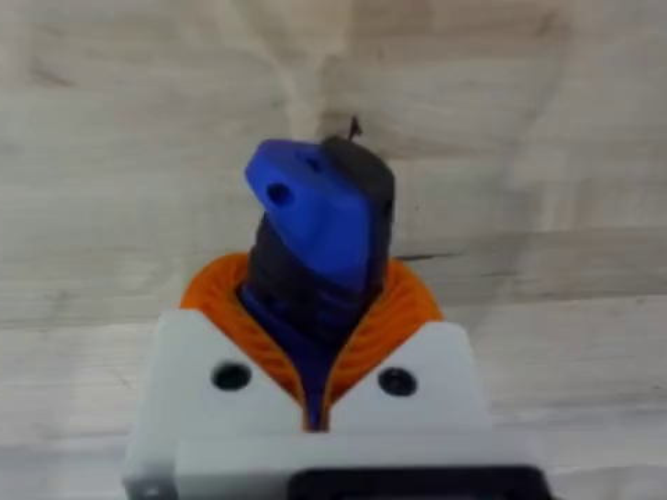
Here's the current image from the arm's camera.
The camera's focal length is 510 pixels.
Query: Depth to pixel (111, 204), please. Use mm. Leave out the unit.
Result: 290
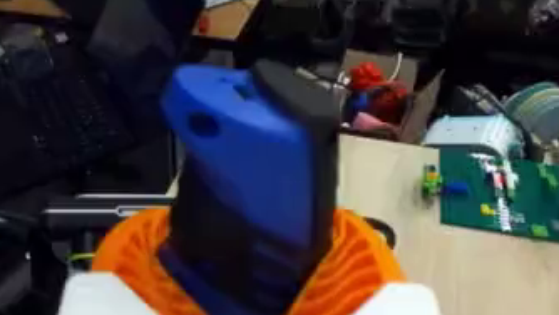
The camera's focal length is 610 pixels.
Query: Depth to pixel (517, 52), please. Use mm. Leave out the unit.
Result: 2205
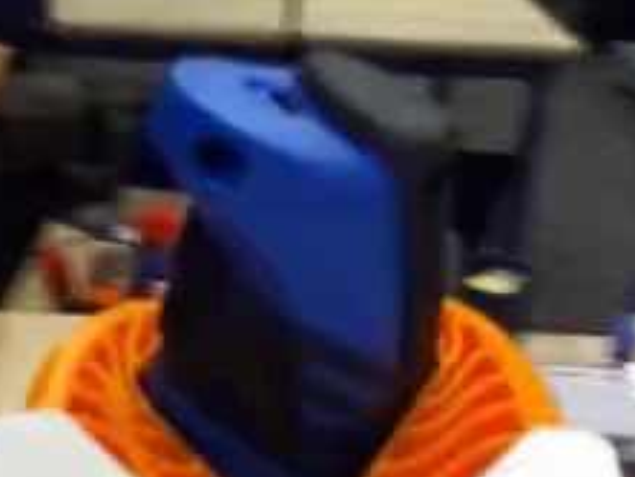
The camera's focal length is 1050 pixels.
Query: Depth to pixel (570, 245), please. Use mm. Leave out the unit.
Result: 3271
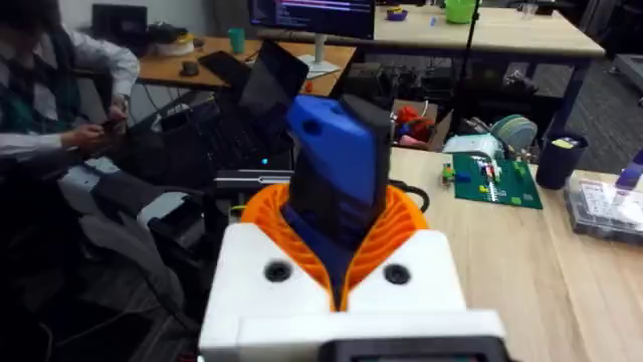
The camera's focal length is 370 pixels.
Query: Depth to pixel (153, 94), please. Use mm. Leave out the unit.
Result: 3022
